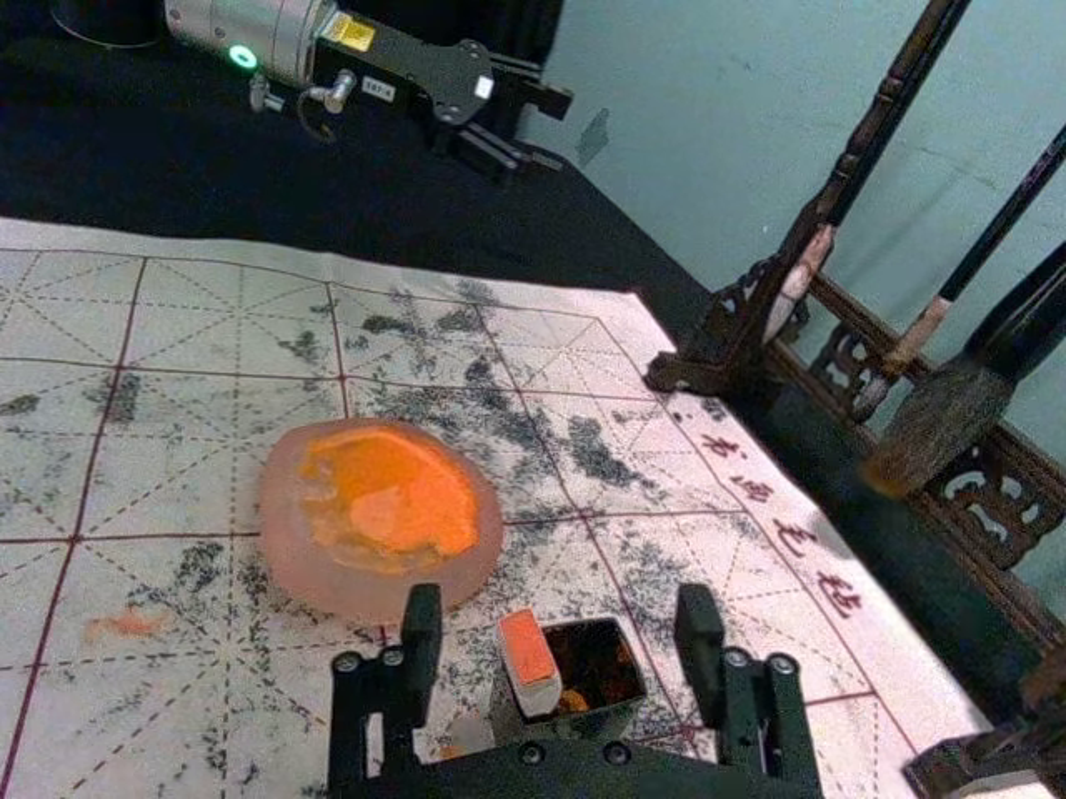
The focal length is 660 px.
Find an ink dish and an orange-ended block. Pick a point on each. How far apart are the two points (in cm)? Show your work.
Ink dish: pixel (298, 560), depth ≈ 22.5 cm
Orange-ended block: pixel (533, 665), depth ≈ 15.2 cm
Offset across the image ≈ 8.1 cm
Depth offset = 22.5 - 15.2 = 7.3 cm
Distance = √(offset across the image² + depth offset²) = √(8.1² + 7.3²) = 10.9 cm
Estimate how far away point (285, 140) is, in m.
0.587
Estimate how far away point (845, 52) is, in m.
0.492
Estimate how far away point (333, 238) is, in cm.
45.8
